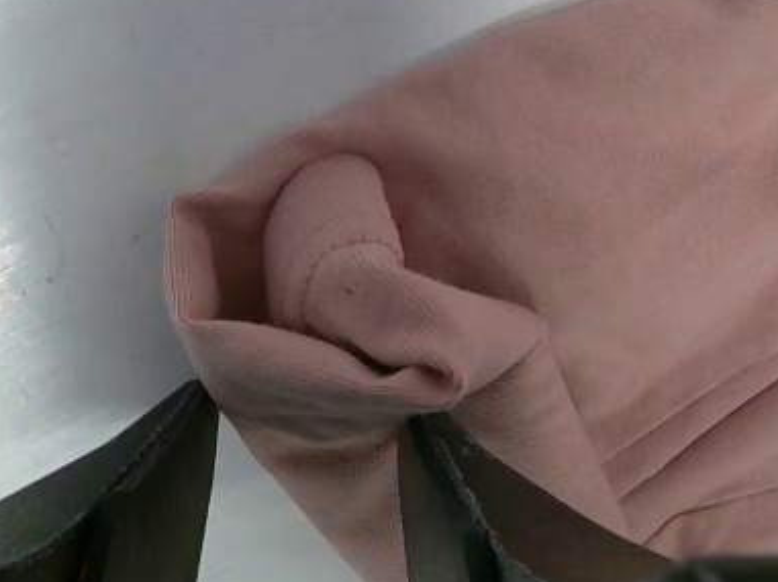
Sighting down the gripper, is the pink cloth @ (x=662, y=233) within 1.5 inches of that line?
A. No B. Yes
A

